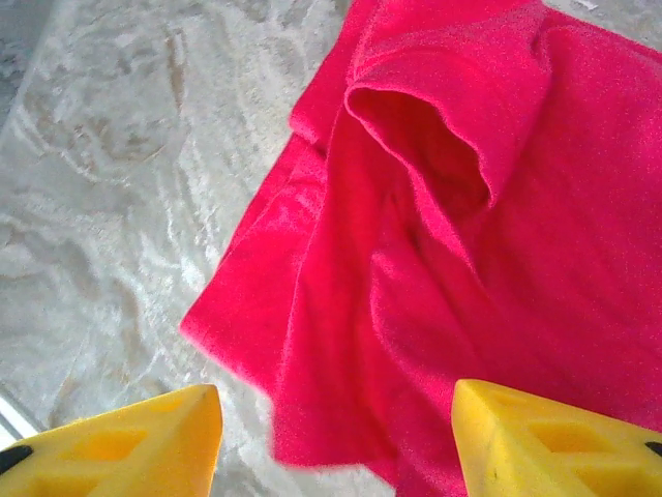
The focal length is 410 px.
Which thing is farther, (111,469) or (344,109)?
(344,109)

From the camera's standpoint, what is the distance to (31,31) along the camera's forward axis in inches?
11.44

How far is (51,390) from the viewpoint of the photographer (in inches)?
11.04

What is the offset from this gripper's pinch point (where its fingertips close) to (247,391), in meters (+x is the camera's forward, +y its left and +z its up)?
(0.138, 0.050, -0.047)

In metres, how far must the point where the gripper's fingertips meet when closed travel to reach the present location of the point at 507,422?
0.038

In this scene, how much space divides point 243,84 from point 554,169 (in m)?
0.172

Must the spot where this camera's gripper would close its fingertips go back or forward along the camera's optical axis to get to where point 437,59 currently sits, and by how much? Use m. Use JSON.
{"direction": "forward", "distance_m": 0.059}

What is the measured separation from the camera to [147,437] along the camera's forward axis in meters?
0.068

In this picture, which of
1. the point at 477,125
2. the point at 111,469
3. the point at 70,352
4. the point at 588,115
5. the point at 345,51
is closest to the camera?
the point at 111,469

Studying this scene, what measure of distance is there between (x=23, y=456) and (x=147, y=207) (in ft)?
0.698

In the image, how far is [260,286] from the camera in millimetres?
218

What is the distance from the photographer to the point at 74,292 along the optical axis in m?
0.273

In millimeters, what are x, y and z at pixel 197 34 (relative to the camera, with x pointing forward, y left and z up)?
(244, 83, 131)

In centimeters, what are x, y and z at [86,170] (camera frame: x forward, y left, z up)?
(27.1, 16.7, 5.3)

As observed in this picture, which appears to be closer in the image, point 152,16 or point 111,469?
point 111,469

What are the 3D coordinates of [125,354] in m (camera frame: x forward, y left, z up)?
(0.260, 0.134, -0.068)

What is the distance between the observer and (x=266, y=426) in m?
0.228

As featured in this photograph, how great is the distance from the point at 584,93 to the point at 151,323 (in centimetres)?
26.3

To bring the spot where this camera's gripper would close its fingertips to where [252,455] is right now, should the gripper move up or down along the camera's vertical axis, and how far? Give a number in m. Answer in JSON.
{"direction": "down", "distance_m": 0.083}

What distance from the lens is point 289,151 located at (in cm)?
21.9

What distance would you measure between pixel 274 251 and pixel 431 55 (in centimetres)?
11.9

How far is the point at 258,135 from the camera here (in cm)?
23.1

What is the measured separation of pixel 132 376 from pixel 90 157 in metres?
0.148

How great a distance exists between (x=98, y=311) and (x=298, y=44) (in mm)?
211

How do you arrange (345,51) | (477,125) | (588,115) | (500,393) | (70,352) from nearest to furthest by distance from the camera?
(500,393)
(477,125)
(588,115)
(345,51)
(70,352)

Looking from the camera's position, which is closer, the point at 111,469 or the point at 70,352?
the point at 111,469

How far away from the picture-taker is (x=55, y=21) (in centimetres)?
28.2
